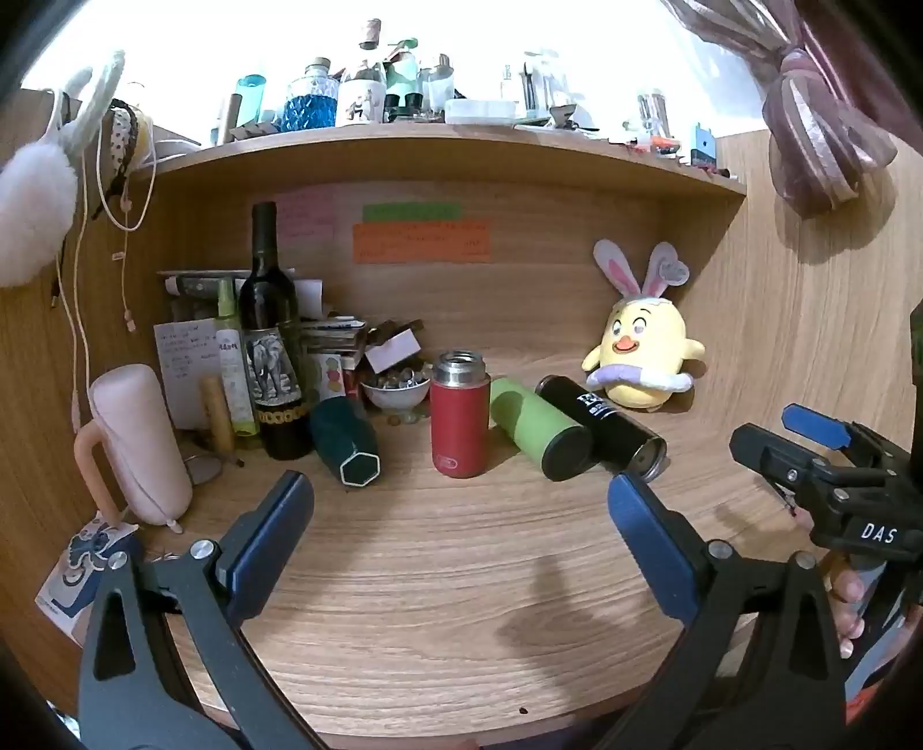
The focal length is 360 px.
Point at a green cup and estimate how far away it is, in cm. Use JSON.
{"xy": [559, 443], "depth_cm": 34.4}
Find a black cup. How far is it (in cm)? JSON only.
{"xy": [344, 438], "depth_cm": 34.2}
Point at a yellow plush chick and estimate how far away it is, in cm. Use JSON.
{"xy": [639, 357], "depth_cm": 47.2}
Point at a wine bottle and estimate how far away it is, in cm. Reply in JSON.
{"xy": [267, 292], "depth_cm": 33.0}
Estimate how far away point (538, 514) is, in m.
0.32
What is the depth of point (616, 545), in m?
0.27
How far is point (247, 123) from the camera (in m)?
0.25
